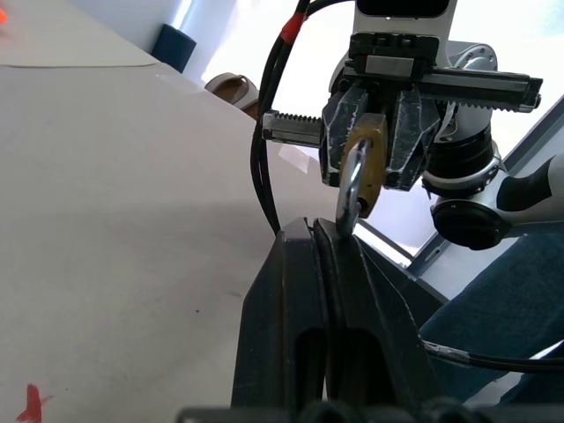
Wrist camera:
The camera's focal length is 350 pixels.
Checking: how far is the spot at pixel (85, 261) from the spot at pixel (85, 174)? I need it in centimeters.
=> My estimate is 8.8 centimeters.
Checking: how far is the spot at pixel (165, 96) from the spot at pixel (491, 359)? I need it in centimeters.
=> My estimate is 47.1 centimeters.
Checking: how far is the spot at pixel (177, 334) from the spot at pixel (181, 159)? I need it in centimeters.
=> My estimate is 21.4 centimeters.
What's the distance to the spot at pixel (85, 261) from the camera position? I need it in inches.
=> The spot at pixel (85, 261) sits about 7.4 inches away.
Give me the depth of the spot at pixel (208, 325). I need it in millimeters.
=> Estimated at 197 millimeters.
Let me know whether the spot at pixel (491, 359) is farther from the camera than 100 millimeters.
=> yes
